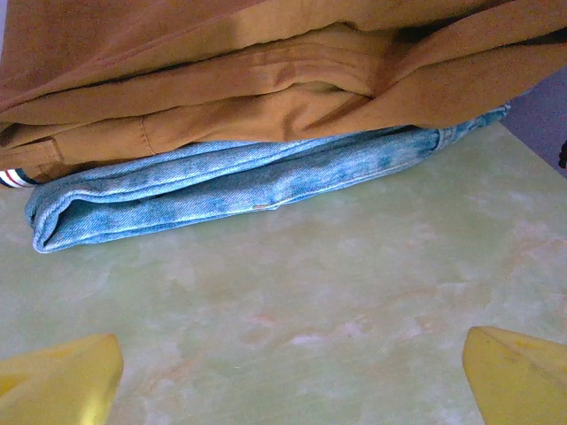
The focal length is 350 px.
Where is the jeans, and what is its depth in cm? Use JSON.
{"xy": [222, 186], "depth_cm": 20.8}
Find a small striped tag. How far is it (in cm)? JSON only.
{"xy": [13, 177], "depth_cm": 20.3}
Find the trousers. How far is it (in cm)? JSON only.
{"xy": [267, 72], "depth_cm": 19.6}
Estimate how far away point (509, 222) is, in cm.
21.4
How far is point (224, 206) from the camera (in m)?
0.205
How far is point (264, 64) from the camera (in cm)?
19.7
